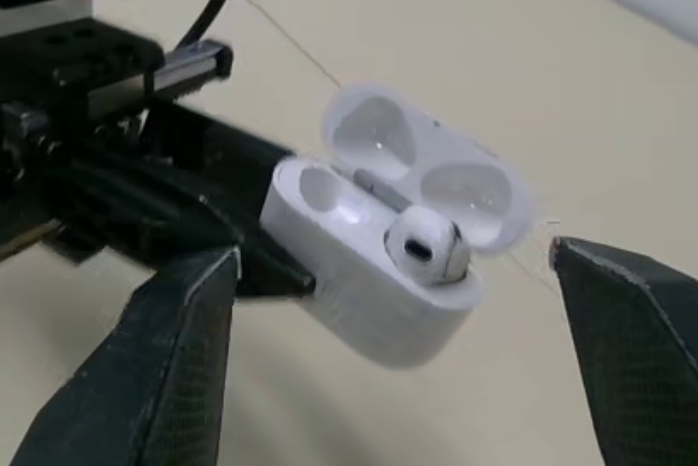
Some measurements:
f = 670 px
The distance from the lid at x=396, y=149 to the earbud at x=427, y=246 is 3 centimetres.
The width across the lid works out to 2 centimetres.
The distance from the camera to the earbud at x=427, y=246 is 12 centimetres.
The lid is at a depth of 14 centimetres.
